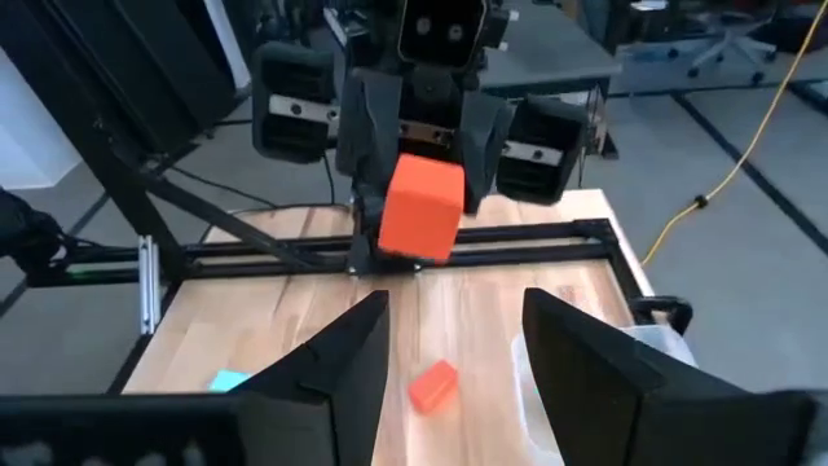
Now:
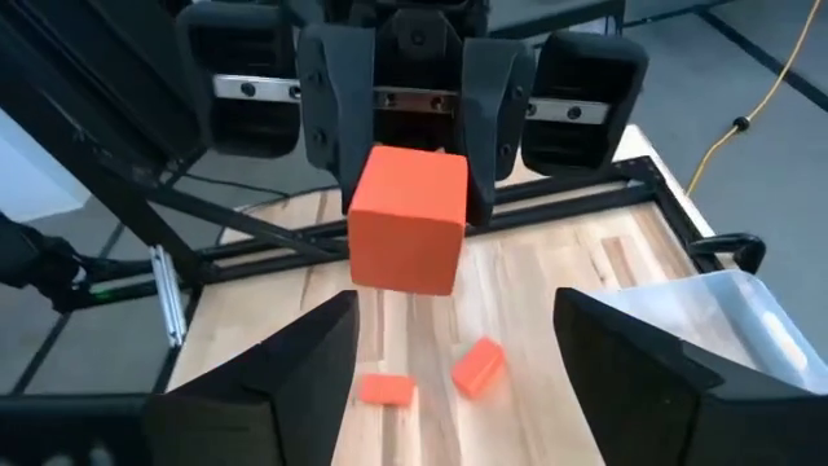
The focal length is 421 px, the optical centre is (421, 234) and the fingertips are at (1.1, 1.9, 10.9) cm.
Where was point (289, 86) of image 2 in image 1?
[328, 110]
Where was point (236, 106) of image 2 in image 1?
[276, 121]
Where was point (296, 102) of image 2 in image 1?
[330, 123]
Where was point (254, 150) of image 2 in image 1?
[291, 157]
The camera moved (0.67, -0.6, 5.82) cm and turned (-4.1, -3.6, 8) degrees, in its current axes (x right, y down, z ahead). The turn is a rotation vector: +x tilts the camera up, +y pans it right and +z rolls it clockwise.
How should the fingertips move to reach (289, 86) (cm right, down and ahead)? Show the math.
Same point in image 1: (328, 110)
Lens distortion: small
With the camera's turn undone = (328, 110) rotated by (4.1, 3.6, -8) degrees = (335, 91)
Parallax in x = 335 − 289 = 46 px
Pixels from centre = 335 − 421 = -86 px
Depth = (focal length × move right − pixels from centre × move ahead) ÷ parallax = (421 × 0.67 − (-86) × 5.82) ÷ 46 = (282.07 − (-500.52)) ÷ 46 = 782.59 ÷ 46 = 17.0 cm
Right of the camera = (x − centre x) × depth ÷ focal length = (289 − 421) × 17.0 ÷ 421 = -5.3 cm
Down from the camera = (y − centre y) × depth ÷ focal length = (86 − 234) × 17.0 ÷ 421 = -6.0 cm
Offset = (right, down, depth) − fingertips = (-5.3, -6.0, 17.0) − (1.1, 1.9, 10.9) = (-6.4, -7.9, 6.1) cm
Between the fingers? no
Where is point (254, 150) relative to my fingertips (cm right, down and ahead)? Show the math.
Same point in image 1: (291, 157)
Lens distortion: small
With the camera's turn undone = (291, 157) rotated by (4.1, 3.6, -8) degrees = (306, 144)
Parallax in x = 306 − 254 = 52 px
Pixels from centre = 306 − 421 = -115 px
Depth = (focal length × move right − pixels from centre × move ahead) ÷ parallax = (421 × 0.67 − (-115) × 5.82) ÷ 52 = (282.07 − (-669.3)) ÷ 52 = 951.37 ÷ 52 = 18.3 cm
Right of the camera = (x − centre x) × depth ÷ focal length = (254 − 421) × 18.3 ÷ 421 = -7.3 cm
Down from the camera = (y − centre y) × depth ÷ focal length = (150 − 234) × 18.3 ÷ 421 = -3.7 cm
Offset = (right, down, depth) − fingertips = (-7.3, -3.7, 18.3) − (1.1, 1.9, 10.9) = (-8.4, -5.6, 7.4) cm
Between the fingers? no
